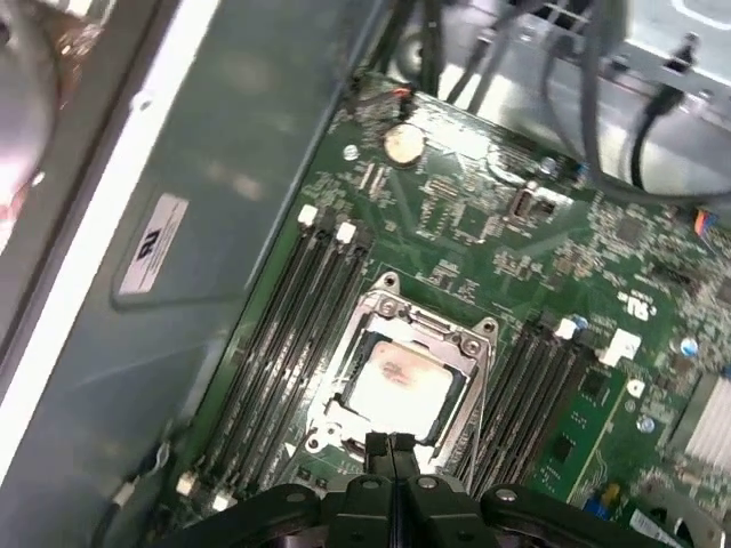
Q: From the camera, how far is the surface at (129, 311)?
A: about 13.1 centimeters
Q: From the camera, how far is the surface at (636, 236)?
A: about 22.8 centimeters
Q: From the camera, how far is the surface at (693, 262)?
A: about 22.7 centimeters
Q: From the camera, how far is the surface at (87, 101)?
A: about 8.8 centimeters
